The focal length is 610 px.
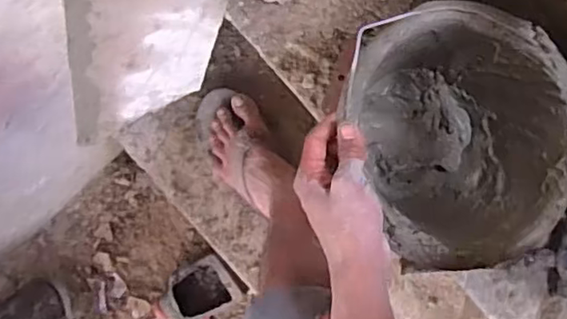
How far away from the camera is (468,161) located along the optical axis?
70.8 centimetres

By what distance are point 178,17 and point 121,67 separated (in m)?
0.14

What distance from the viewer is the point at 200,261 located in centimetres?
131.0

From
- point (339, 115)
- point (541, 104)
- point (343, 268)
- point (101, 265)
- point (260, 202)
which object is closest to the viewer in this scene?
point (343, 268)

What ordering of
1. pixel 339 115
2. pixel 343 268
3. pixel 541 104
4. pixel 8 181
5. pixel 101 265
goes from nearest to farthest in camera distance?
pixel 343 268
pixel 339 115
pixel 541 104
pixel 8 181
pixel 101 265

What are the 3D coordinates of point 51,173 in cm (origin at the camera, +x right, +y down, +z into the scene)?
(-41.5, 2.5, 117.5)

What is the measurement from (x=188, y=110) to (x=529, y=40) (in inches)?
25.07

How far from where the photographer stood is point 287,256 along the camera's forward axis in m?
0.71

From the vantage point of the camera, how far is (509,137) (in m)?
0.67

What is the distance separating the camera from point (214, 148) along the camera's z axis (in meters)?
1.03

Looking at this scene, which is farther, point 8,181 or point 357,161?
point 8,181

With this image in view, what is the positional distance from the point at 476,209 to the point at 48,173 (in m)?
0.80

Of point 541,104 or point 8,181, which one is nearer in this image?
point 541,104

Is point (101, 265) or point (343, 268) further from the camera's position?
point (101, 265)

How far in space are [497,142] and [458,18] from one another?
18.8 cm

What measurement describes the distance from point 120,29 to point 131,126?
0.32 meters

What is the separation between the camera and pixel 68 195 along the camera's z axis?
136.8 centimetres

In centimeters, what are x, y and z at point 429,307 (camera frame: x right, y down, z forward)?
(24.6, 24.7, 100.6)

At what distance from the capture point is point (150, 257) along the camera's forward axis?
4.624ft

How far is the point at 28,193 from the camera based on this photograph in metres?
1.17

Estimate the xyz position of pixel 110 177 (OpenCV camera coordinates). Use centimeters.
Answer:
(-36.9, 3.7, 139.2)

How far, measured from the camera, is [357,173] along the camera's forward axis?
1.680ft

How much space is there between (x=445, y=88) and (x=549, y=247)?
0.763 ft
